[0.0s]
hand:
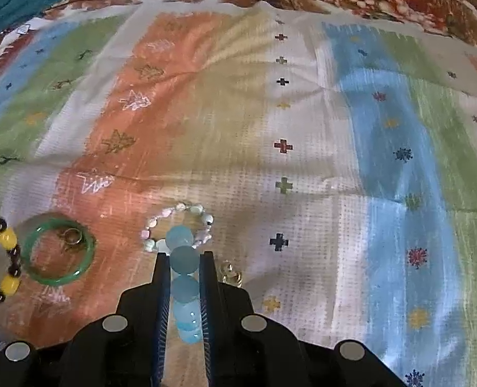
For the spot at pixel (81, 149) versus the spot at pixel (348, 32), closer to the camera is the spot at pixel (81, 149).
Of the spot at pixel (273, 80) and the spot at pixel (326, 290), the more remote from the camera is the spot at pixel (273, 80).
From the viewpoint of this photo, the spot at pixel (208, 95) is 15.3 inches away.
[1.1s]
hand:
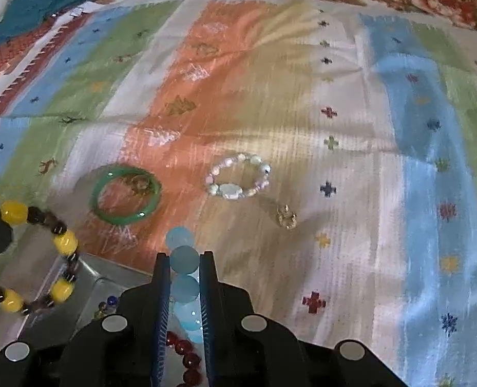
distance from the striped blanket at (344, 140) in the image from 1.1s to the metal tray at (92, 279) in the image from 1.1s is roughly 11.7 inches
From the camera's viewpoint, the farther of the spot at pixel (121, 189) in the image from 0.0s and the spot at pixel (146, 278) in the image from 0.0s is the spot at pixel (121, 189) in the image from 0.0s.
